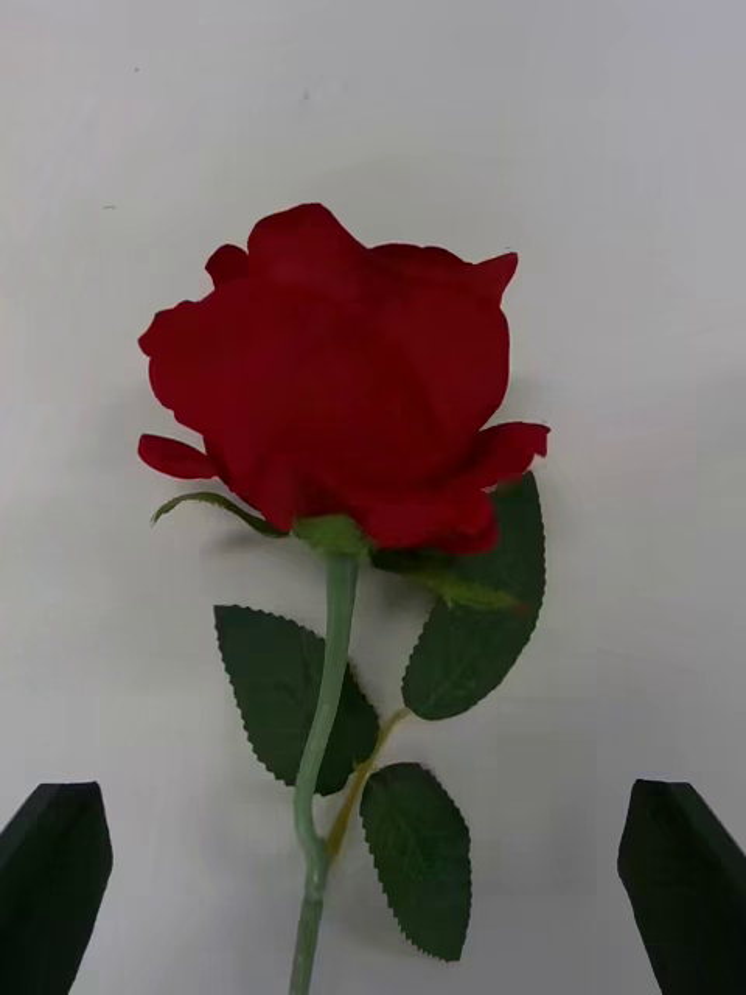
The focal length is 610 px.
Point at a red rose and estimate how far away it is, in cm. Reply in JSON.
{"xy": [303, 367], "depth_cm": 11.4}
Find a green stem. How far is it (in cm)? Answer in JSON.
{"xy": [341, 576], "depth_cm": 14.6}
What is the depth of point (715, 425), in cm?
19.0
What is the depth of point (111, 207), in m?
0.172
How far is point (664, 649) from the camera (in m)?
0.184
